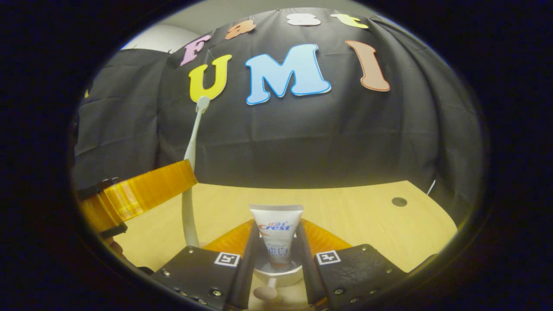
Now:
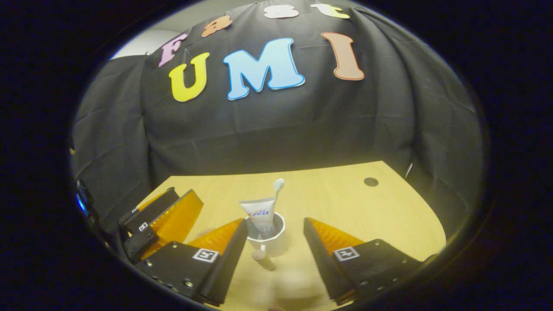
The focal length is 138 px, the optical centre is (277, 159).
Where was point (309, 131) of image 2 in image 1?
[333, 144]
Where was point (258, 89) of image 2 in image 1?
[280, 94]
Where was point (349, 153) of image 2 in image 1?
[374, 172]
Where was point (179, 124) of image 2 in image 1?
[192, 126]
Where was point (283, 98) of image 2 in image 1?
[306, 105]
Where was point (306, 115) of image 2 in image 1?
[332, 126]
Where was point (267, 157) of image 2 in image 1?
[284, 171]
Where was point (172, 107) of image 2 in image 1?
[187, 107]
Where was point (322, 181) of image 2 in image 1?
[347, 202]
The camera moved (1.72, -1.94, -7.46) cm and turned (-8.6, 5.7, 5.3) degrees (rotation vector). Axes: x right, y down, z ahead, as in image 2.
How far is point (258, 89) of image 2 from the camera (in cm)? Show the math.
In image 1: (280, 94)
Lens distortion: too large to triangulate
Depth by eye ≈ 51.4 cm
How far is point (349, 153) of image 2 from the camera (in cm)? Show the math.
In image 1: (374, 172)
Lens distortion: too large to triangulate
Depth by eye ≈ 57.2 cm
